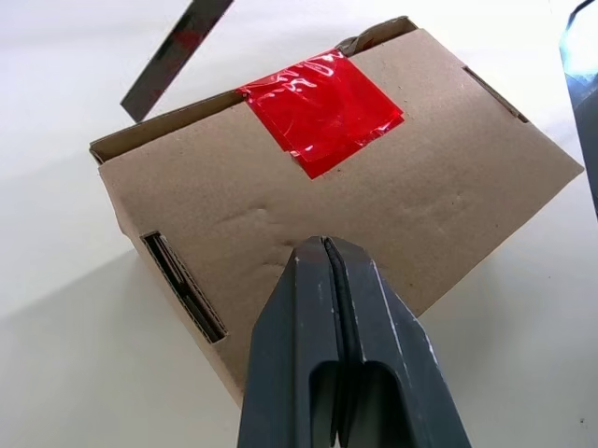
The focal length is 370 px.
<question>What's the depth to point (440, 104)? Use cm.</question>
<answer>14.1</answer>
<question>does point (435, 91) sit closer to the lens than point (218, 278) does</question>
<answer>no</answer>
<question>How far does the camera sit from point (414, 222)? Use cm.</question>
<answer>11.5</answer>
